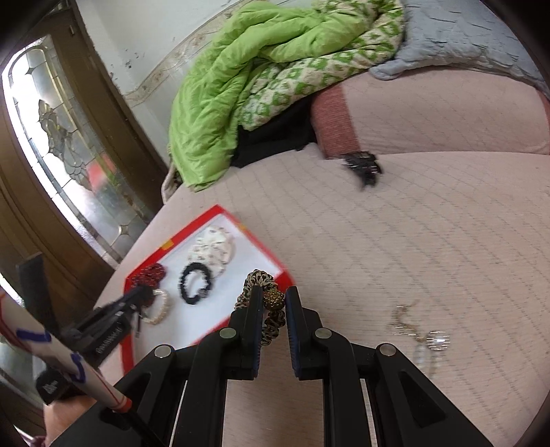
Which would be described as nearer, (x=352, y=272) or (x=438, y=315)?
(x=438, y=315)

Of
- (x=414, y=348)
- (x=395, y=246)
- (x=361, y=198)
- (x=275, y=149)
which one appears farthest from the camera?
(x=275, y=149)

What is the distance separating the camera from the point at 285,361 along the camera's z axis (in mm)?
182

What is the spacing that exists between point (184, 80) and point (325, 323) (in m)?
0.818

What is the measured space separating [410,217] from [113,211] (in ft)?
3.551

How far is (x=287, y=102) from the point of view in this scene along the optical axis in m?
0.438

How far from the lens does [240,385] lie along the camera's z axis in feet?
0.577

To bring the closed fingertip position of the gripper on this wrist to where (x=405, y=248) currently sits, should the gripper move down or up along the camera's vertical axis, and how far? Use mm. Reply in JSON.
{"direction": "up", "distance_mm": 24}

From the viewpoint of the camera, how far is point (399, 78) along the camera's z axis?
0.958 ft

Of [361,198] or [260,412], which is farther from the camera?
[361,198]

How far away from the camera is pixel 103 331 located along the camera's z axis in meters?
0.117

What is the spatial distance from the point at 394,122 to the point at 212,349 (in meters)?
0.492

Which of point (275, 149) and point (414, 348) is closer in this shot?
point (414, 348)

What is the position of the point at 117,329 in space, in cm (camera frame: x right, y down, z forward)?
(-13.0, 7.7, 13.2)

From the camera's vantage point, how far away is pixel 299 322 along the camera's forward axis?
0.082 metres

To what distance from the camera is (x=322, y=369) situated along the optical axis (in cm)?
6.3

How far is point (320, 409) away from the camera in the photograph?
13.4 centimetres

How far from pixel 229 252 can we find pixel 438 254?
0.915 ft

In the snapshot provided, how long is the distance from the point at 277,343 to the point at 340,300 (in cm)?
7.9

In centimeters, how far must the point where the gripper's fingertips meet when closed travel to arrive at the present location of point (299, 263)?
14.1

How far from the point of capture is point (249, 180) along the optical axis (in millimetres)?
485

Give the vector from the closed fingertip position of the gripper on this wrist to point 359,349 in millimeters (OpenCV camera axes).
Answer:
(33, 7, -60)

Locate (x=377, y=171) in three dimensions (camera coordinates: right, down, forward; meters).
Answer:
(0.176, -0.111, 0.308)

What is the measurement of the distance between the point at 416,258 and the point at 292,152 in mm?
419

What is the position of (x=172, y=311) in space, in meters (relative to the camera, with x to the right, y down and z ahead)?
(-0.148, 0.110, 0.278)

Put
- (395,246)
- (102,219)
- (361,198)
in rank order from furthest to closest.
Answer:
(102,219), (361,198), (395,246)

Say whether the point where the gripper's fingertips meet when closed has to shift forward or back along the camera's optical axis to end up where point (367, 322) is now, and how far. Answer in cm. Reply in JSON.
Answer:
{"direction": "forward", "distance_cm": 4.8}
